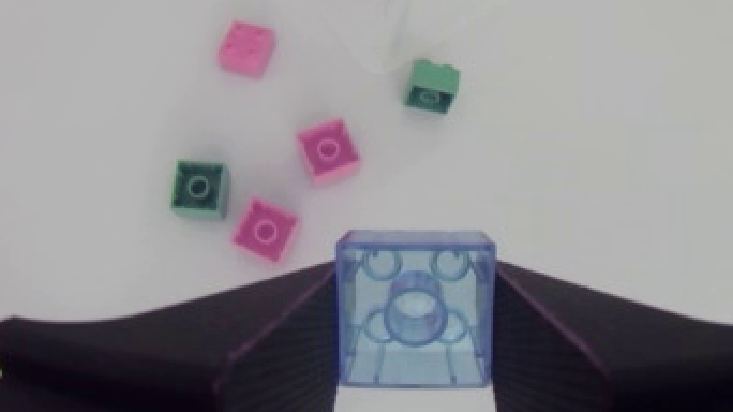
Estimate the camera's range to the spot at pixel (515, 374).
7.8 centimeters
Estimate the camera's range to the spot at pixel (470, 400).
28.1 centimeters
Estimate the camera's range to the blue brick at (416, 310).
9.8 centimeters
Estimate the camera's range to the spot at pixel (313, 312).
8.0 centimeters
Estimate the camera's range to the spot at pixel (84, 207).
29.3 centimeters
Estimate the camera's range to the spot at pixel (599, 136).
33.8 centimeters
